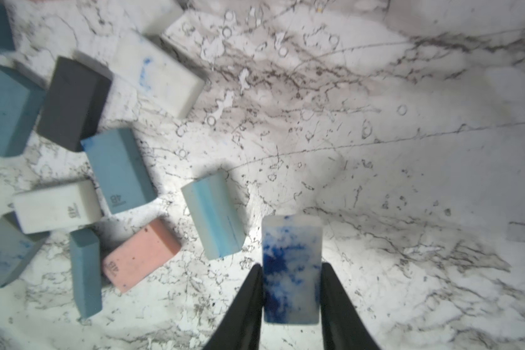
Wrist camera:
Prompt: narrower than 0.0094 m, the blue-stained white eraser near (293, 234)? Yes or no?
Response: No.

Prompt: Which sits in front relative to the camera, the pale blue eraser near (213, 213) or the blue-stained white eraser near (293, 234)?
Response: The blue-stained white eraser.

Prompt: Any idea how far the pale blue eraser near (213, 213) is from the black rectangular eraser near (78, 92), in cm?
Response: Roughly 10 cm.

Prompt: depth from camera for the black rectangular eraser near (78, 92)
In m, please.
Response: Roughly 0.12 m.

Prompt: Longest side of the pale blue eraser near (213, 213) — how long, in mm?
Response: Roughly 44 mm.

